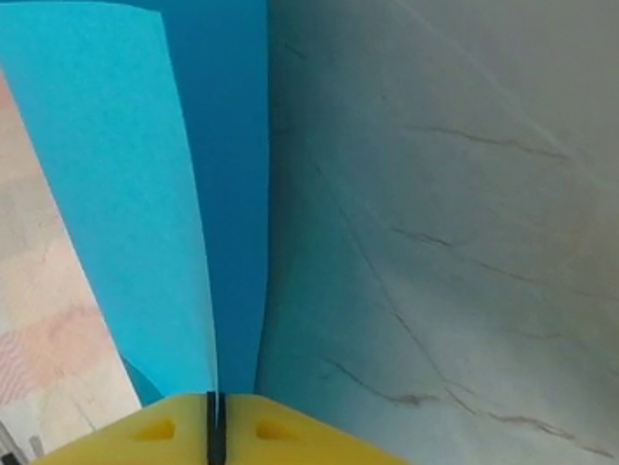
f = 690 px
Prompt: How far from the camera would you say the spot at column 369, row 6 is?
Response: About 96 millimetres from the camera.

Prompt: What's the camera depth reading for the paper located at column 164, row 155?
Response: The depth is 118 millimetres.

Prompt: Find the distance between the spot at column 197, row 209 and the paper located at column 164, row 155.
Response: approx 11 millimetres

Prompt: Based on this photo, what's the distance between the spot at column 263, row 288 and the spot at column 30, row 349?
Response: My estimate is 281 millimetres.

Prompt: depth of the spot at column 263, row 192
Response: It's roughly 126 millimetres from the lens.

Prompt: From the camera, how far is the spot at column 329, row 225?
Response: Its depth is about 121 millimetres.

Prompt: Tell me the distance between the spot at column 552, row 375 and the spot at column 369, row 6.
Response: Roughly 55 millimetres in a straight line.

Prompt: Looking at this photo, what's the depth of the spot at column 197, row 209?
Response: 120 millimetres or so.

